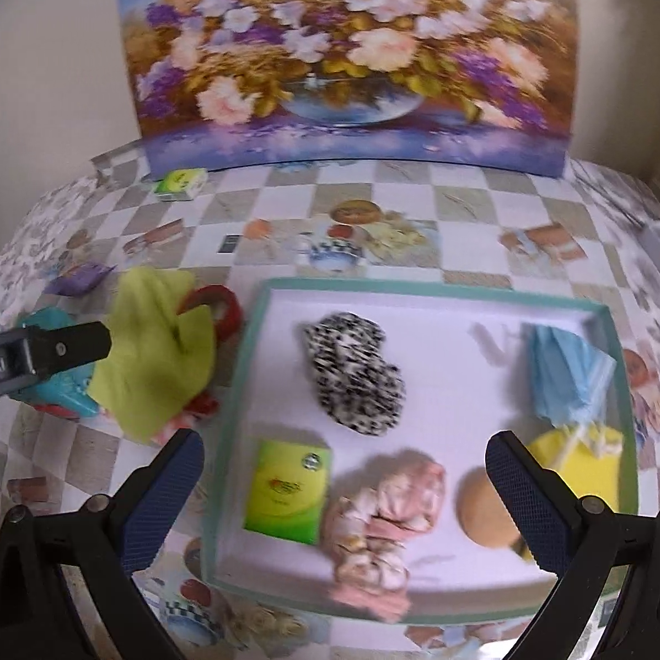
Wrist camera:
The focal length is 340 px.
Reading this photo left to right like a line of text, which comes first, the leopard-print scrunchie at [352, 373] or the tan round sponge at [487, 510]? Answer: the leopard-print scrunchie
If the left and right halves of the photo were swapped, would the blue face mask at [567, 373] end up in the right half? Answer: no
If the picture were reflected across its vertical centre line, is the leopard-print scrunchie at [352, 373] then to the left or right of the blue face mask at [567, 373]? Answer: right
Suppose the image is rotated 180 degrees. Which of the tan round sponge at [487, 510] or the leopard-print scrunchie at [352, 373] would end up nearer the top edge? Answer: the tan round sponge
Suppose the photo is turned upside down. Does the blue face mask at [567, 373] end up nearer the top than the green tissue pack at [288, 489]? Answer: no
